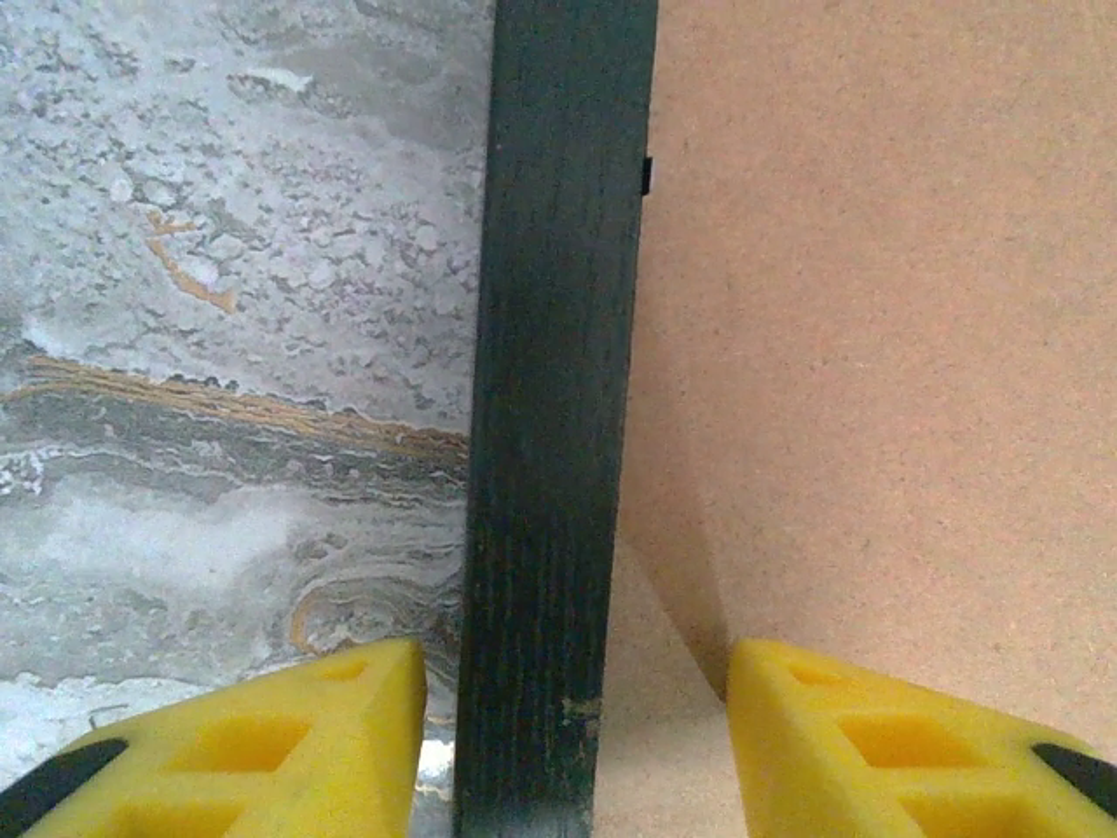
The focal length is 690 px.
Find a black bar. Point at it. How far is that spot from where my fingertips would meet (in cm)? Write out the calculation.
Where the fingertips would meet: at (576, 677), depth ≈ 9.3 cm
Black bar: at (571, 60), depth ≈ 7.8 cm
Ahead = object depth - fingertip depth = 7.8 - 9.3 = -1.5 cm
Right of the fingertips ≈ -0.1 cm
Down from the fingertips ≈ -7.6 cm
Distance = √(ahead² + right² + down²) = √((-1.5)² + (-0.1)² + (-7.6)²) = 7.7 cm
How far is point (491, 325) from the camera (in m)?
0.080
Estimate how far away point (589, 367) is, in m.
0.082
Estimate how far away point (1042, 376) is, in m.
0.107
